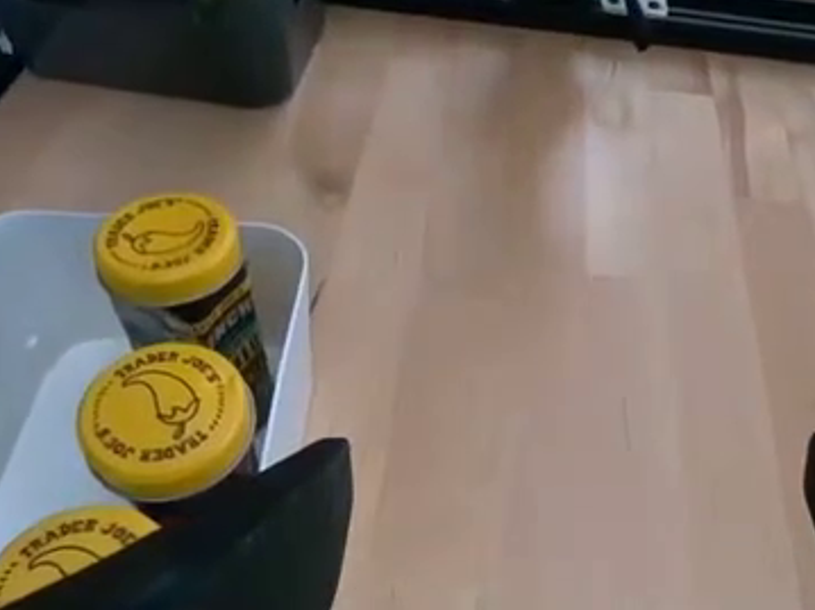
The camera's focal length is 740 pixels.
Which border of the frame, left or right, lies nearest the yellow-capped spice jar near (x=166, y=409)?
left
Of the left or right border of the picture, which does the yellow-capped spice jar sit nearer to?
left
